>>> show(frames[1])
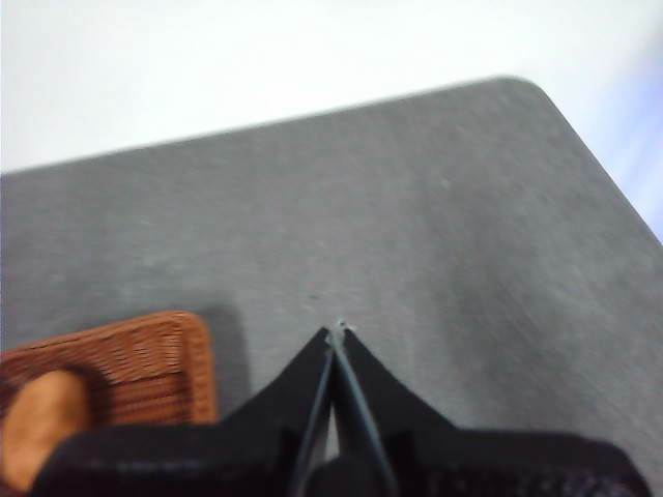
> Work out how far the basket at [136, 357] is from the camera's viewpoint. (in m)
0.415 m.
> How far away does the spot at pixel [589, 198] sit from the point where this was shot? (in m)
0.540 m.
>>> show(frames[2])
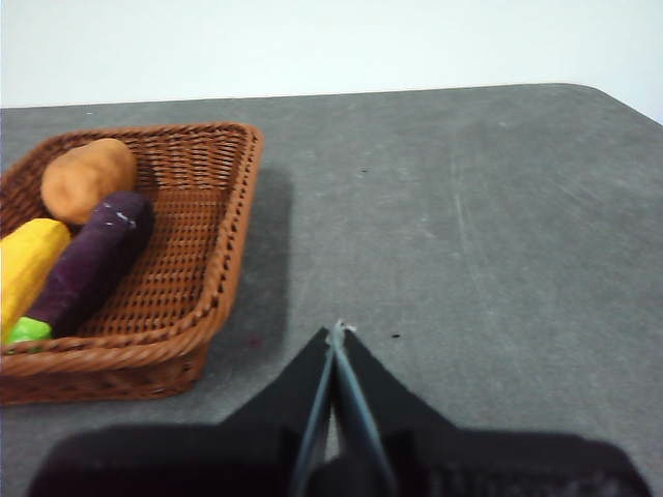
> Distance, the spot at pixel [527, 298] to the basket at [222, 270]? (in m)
0.203 m.
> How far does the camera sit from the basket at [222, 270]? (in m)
0.250 m.
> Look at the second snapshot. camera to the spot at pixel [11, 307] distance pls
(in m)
0.247 m.
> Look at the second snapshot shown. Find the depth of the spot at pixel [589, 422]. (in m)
0.240 m.
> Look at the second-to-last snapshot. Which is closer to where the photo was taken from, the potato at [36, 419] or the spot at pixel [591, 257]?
The potato at [36, 419].
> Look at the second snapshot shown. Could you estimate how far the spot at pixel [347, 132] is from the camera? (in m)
0.572 m.
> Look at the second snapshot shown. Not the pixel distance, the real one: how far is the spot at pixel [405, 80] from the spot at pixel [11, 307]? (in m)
0.590 m.
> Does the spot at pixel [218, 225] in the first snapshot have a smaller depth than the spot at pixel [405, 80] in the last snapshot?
Yes.
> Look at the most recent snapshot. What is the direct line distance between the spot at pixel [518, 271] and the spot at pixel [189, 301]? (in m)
0.232 m.
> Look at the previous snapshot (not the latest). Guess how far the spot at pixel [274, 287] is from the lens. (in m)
0.490 m.
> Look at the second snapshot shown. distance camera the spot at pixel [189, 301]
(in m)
0.308 m.
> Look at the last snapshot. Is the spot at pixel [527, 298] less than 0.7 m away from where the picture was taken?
Yes.
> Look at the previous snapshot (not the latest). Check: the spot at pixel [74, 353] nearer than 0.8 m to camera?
Yes.
